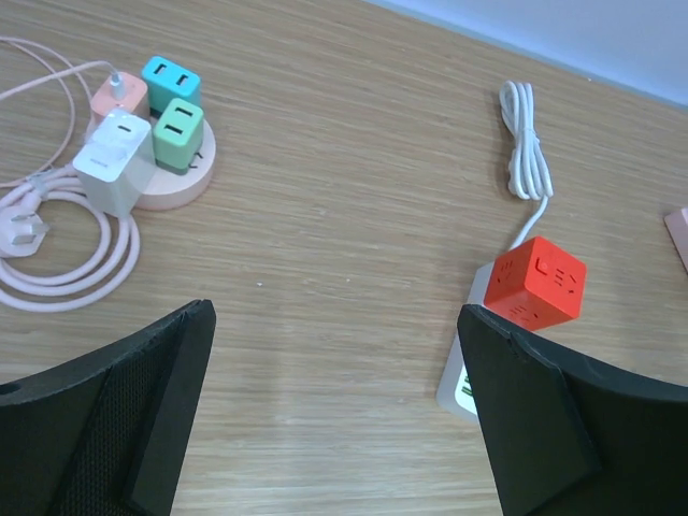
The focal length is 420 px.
gripper to the round socket at (173, 186): go left or go right?

left

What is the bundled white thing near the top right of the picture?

A coiled white cable

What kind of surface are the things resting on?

A wood-grain surface

How far away along the pointing direction is the round socket at (173, 186) from the gripper fingertips?

18.3 centimeters

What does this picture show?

Two dark gripper fingers reach over a wood-grain surface holding a round power strip with several coloured plugs in it on the left and a white power strip with a red cube-shaped plug on the right.

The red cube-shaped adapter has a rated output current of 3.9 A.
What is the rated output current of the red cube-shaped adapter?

3.9 A

